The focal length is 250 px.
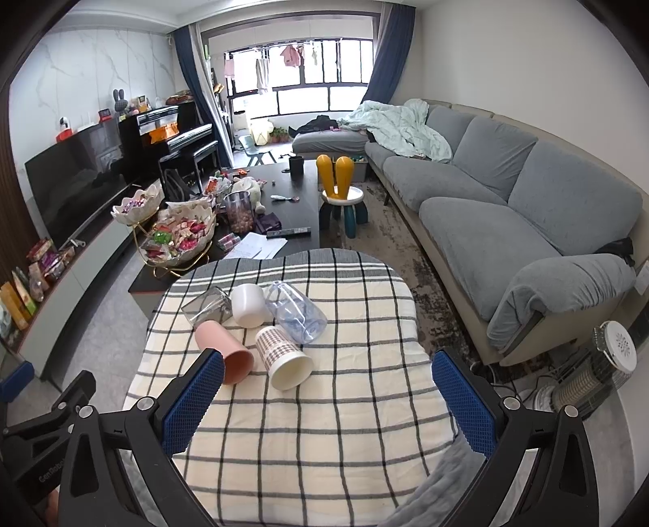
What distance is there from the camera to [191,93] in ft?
7.449

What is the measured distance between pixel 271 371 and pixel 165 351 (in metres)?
0.264

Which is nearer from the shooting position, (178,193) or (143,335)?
(143,335)

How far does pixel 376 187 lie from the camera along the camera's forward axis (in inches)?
87.02

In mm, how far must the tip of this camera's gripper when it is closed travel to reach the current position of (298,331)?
307

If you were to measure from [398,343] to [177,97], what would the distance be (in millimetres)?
3609

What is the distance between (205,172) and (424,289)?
303.3 cm

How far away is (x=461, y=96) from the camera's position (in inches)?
69.07

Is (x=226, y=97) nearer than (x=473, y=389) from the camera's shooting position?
No

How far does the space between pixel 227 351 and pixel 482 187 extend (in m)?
1.594

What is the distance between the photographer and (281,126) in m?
4.080

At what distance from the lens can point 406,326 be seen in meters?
0.460

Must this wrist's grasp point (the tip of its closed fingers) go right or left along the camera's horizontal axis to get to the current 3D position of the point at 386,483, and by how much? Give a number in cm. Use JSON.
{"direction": "right", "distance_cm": 8.1}

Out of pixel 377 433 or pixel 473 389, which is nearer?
pixel 473 389

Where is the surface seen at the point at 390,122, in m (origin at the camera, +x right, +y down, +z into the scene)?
(0.614, -1.536, 2.056)

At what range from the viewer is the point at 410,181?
127.0 centimetres

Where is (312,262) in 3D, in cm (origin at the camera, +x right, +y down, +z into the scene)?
(-3.7, -4.1, 60.7)

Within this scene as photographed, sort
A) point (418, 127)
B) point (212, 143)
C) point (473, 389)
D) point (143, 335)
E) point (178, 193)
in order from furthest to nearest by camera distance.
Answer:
point (212, 143), point (178, 193), point (418, 127), point (143, 335), point (473, 389)

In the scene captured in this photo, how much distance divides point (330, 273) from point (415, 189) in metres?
0.896

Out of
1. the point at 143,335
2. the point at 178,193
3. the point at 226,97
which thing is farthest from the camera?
the point at 226,97

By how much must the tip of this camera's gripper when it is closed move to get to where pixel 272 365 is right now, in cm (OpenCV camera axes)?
(-8.2, 9.0, 21.7)

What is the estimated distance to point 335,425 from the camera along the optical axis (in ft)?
1.085

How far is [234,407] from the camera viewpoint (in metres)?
0.349

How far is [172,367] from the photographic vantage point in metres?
0.395

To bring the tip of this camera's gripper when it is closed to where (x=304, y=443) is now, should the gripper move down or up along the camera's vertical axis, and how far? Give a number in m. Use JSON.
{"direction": "down", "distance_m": 0.205}

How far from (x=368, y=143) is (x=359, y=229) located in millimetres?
1061

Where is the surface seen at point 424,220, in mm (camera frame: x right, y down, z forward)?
(459, -279, 1106)
